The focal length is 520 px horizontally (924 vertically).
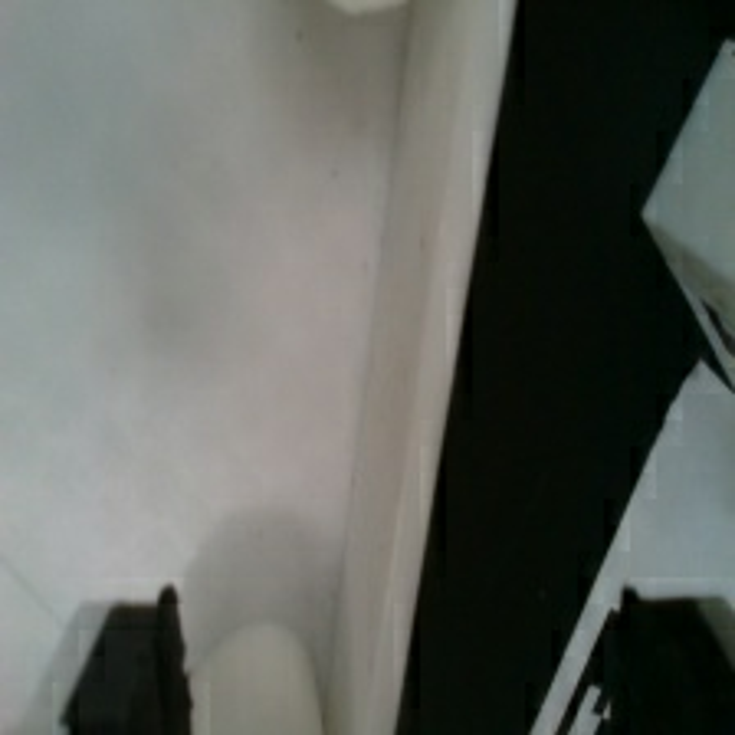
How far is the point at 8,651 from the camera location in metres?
0.114

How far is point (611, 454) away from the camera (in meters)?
0.160

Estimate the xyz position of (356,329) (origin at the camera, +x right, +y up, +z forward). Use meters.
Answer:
(-0.004, 0.004, 0.124)

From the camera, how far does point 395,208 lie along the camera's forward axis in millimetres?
115

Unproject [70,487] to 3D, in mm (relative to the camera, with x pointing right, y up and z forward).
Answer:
(-65, -15, 112)

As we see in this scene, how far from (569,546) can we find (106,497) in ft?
0.432

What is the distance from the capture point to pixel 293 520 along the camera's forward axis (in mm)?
131

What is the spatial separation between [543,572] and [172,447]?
11.3cm

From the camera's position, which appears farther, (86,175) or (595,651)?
(595,651)

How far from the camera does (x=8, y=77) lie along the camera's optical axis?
9.3cm

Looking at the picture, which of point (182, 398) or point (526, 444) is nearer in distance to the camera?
point (182, 398)

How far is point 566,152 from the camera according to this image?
5.13 inches

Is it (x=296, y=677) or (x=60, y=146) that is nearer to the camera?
(x=60, y=146)

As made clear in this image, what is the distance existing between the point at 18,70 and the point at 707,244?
0.157m

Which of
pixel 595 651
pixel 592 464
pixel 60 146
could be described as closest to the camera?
pixel 60 146

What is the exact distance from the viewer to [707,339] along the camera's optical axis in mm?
161

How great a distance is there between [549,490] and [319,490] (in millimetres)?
71

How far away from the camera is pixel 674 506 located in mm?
175

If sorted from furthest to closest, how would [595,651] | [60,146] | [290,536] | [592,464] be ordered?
[595,651]
[592,464]
[290,536]
[60,146]

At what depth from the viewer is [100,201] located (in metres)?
0.101

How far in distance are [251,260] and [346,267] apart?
0.070 feet

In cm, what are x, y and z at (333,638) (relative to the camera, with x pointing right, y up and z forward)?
(-1.1, -4.3, 14.3)
